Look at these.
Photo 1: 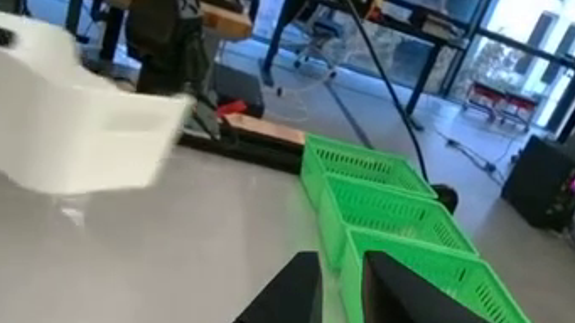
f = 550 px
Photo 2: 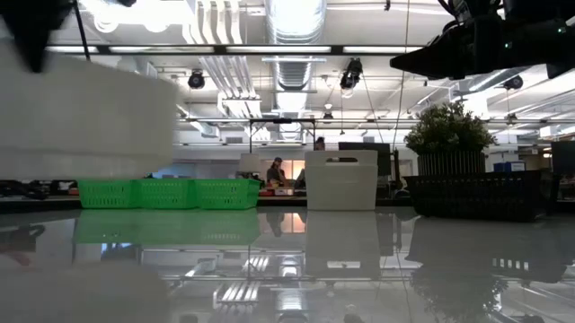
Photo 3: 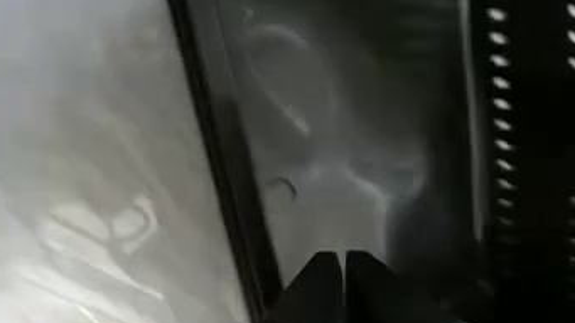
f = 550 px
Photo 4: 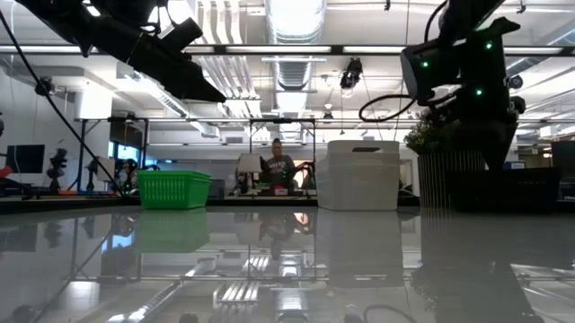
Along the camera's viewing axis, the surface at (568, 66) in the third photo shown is 15.7 centimeters out.
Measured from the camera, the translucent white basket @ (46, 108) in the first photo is 37.8 centimeters away.
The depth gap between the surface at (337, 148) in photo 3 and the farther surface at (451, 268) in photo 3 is 2.6 centimeters.
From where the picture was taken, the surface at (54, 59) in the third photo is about 13.9 centimeters away.
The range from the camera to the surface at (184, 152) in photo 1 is 68.4 centimeters.
